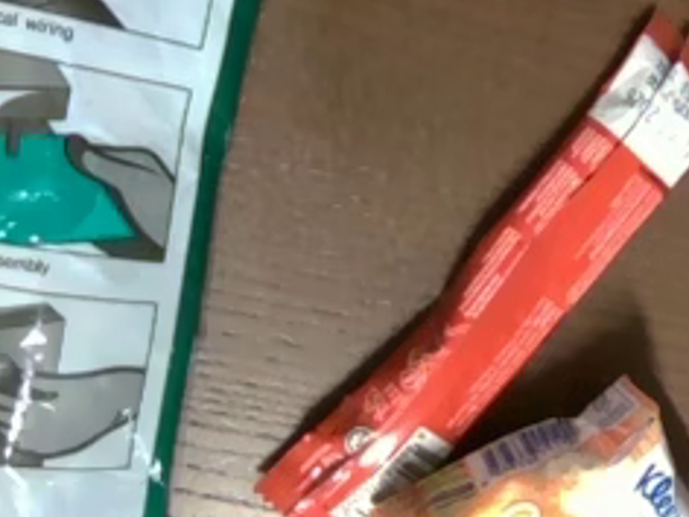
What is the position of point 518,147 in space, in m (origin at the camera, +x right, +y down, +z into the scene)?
(0.043, -0.027, 0.231)

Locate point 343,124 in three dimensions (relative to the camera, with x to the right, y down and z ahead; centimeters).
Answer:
(0.1, -3.2, 22.9)

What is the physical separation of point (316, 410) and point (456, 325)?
42 millimetres

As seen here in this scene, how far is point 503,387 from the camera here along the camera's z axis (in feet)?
0.794

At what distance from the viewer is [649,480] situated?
20.7cm

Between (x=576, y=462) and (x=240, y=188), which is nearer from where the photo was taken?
(x=576, y=462)

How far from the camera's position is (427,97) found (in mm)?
228

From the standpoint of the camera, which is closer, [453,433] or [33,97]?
[33,97]

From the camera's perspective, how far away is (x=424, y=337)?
0.230 m

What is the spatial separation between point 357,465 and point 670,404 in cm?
8.4

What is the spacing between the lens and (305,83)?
22.7 cm

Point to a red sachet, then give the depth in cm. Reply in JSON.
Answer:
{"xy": [506, 290], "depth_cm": 22.5}

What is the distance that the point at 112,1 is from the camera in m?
0.208

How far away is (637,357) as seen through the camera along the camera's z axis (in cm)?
24.2

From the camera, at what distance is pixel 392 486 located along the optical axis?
0.765 feet

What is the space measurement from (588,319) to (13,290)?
131mm

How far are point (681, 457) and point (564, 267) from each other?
0.068 m

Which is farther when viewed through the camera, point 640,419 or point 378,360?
point 378,360
